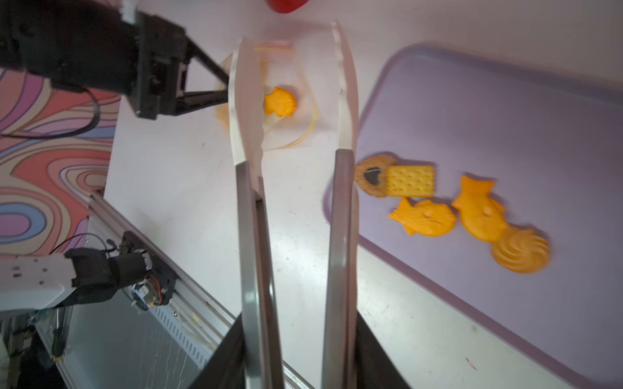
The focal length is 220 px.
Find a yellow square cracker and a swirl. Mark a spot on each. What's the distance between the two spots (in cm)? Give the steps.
Yellow square cracker: pixel (409, 180), depth ~ 25.1 cm
Swirl: pixel (520, 252), depth ~ 20.8 cm
Gap across the image ~ 10.7 cm
Depth gap = 25.1 - 20.8 = 4.3 cm
Distance = sqrt(gap across the image**2 + depth gap**2) = sqrt(10.7**2 + 4.3**2) = 11.5 cm
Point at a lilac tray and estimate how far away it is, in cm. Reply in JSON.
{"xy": [509, 123], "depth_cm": 22.1}
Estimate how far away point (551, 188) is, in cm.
20.8
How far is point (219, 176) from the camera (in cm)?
39.9
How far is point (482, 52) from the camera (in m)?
0.232
